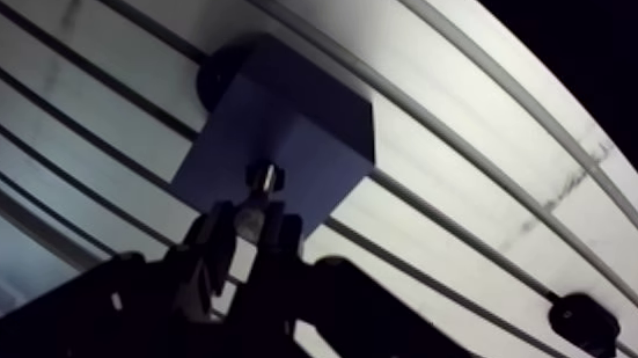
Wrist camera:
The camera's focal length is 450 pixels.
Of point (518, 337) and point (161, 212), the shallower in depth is point (161, 212).
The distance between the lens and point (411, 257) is 32.1 centimeters.
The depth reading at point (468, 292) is 33.7 centimeters.
